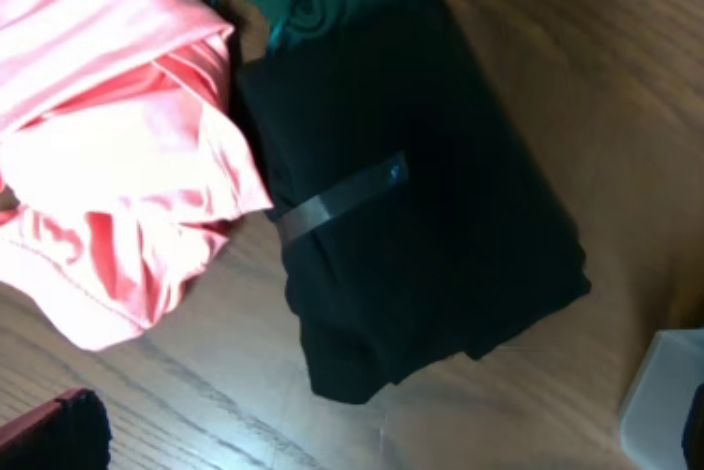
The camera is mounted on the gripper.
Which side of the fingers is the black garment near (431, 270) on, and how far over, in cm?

My estimate is 2cm right.

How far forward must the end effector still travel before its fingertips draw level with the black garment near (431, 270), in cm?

Approximately 16cm.

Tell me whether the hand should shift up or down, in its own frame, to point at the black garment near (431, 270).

You'd move down.

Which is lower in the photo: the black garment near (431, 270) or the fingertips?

The fingertips are lower in the photo.

